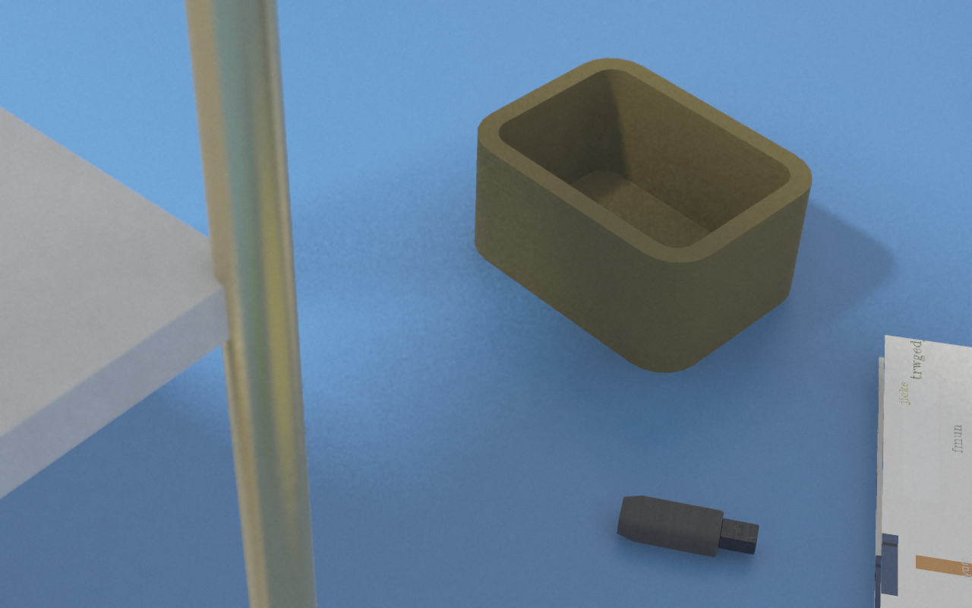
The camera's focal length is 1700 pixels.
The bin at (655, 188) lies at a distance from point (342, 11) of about 0.19 meters.
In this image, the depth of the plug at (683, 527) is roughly 0.55 meters.
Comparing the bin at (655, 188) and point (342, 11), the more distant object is point (342, 11).
